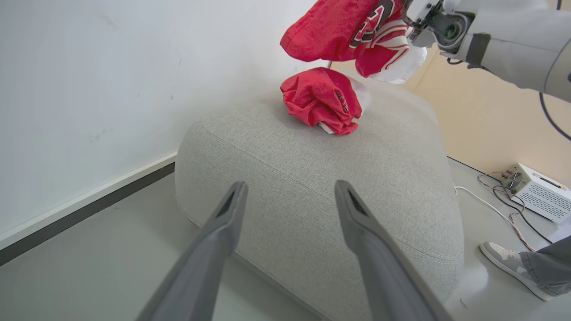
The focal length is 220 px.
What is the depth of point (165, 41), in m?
0.498
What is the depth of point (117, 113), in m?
0.485
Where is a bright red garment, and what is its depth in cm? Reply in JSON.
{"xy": [320, 97], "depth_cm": 38.5}
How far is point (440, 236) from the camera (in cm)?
32.4
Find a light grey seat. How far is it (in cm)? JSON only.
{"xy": [250, 144], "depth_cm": 37.9}
